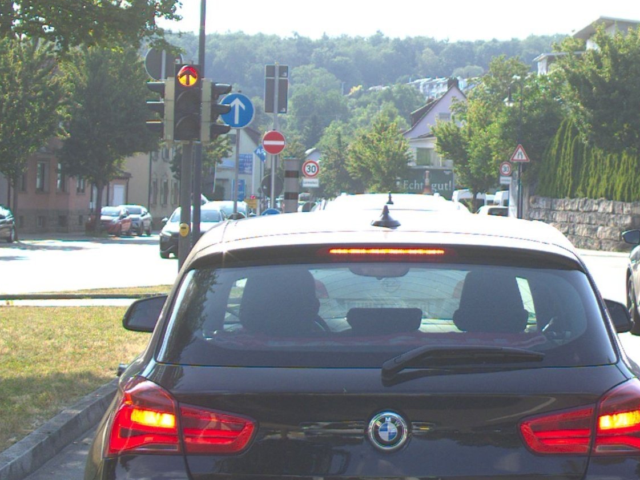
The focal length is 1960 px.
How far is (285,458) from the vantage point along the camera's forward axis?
5.15 metres

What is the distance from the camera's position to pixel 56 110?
254ft

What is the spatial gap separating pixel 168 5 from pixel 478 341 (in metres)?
12.4

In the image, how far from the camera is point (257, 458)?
5193mm

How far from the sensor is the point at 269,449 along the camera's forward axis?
520 cm

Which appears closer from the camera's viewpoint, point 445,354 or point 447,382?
point 447,382

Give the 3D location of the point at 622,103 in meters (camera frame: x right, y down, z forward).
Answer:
(9.53, -4.28, 61.35)

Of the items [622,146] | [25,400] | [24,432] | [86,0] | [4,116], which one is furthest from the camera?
[4,116]

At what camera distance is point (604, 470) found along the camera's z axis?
16.9 feet

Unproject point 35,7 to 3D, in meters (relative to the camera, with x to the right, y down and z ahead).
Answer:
(-2.41, -1.95, 16.60)

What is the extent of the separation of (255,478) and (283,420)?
17cm

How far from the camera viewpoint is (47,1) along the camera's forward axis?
54.7ft

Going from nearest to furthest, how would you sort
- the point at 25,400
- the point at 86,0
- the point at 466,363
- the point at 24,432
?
the point at 466,363, the point at 24,432, the point at 25,400, the point at 86,0

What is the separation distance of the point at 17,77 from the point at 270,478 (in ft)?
199

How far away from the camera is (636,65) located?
61612 mm

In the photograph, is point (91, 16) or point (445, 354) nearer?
point (445, 354)

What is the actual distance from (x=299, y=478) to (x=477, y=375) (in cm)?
54

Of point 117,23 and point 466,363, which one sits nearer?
point 466,363

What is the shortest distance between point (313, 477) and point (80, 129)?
75640mm

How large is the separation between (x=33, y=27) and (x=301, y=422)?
13177mm

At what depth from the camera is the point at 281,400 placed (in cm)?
504

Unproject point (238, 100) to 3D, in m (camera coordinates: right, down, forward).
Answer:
(-1.36, -2.32, 32.63)

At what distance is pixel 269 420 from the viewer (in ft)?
17.0
